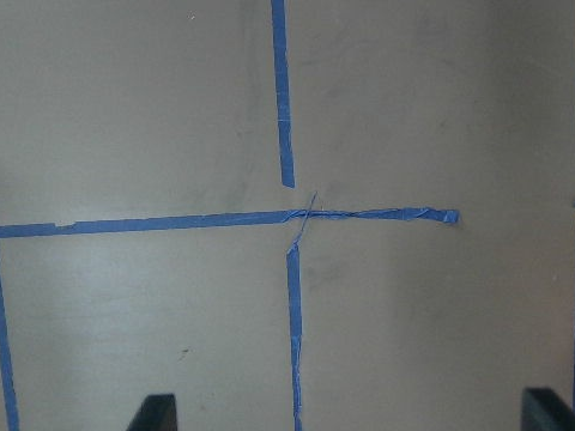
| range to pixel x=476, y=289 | 45.2cm |
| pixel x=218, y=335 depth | 46.4cm |
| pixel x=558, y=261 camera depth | 44.6cm |
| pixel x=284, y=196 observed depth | 44.4cm |
